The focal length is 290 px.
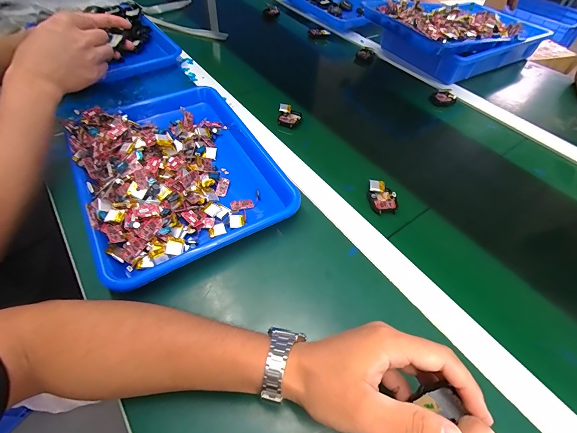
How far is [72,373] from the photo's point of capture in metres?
0.24

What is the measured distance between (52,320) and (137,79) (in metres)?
0.52

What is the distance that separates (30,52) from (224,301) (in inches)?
14.78

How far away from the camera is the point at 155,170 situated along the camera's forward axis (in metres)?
0.39

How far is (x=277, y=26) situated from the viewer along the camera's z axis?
827 mm

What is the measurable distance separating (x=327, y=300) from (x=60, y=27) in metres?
0.49

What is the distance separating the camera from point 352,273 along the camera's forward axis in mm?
355

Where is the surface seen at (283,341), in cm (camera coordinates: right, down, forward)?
(-0.4, 10.3, 23.9)

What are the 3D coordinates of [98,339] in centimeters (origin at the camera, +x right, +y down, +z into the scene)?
(-15.4, 10.0, 23.6)

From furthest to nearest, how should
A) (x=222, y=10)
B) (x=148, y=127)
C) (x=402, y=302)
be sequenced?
(x=222, y=10)
(x=148, y=127)
(x=402, y=302)

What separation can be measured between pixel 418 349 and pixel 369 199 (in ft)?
0.83

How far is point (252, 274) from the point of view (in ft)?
1.13

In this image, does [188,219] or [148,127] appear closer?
[188,219]

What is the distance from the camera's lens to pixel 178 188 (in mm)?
386

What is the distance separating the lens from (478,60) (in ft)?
1.95

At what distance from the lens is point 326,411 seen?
19.5 cm

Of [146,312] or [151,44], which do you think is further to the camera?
[151,44]

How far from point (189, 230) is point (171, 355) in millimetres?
161

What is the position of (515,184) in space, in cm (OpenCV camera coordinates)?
(51.3, -7.2, 65.9)

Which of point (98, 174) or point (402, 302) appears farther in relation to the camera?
point (98, 174)

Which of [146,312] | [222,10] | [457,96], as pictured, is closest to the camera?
[146,312]

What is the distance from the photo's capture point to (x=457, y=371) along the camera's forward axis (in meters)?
0.20

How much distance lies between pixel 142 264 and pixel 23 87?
0.27 metres
